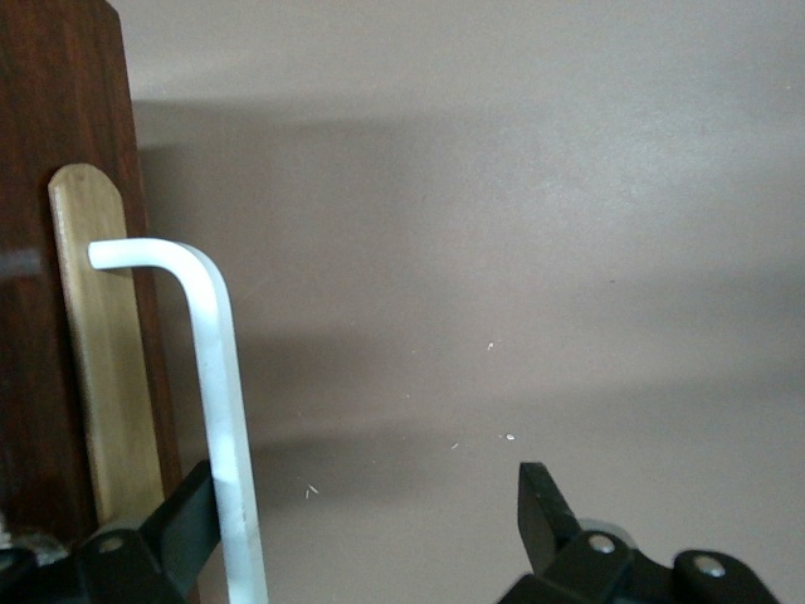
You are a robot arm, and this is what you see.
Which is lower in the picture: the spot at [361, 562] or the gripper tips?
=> The spot at [361, 562]
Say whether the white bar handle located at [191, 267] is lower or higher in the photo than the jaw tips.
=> Higher
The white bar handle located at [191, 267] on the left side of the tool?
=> Yes
